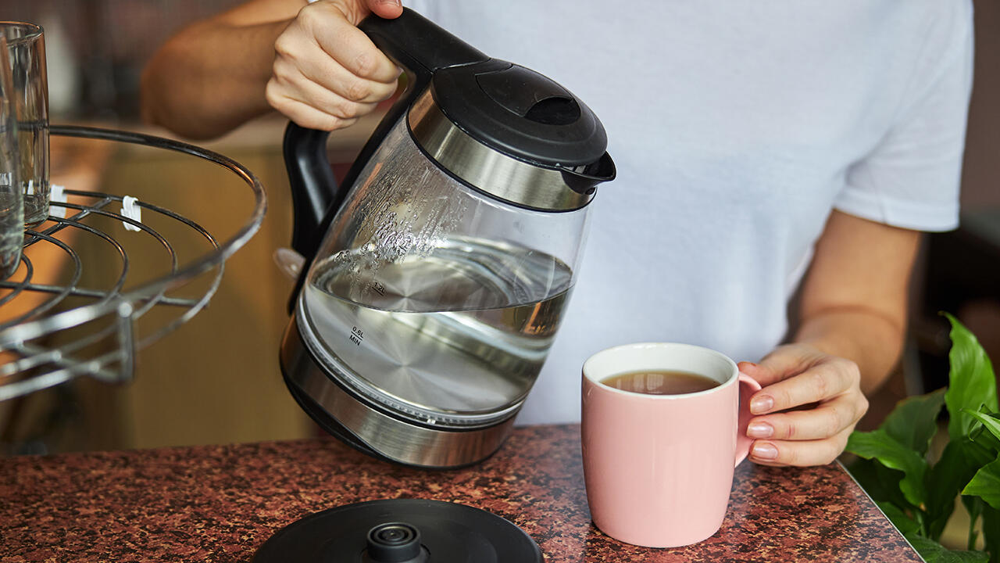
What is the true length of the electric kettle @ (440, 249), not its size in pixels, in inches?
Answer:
8.6 in.
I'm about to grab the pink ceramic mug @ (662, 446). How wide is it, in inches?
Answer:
3.3 in.
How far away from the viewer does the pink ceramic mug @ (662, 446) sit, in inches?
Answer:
27.0 in.
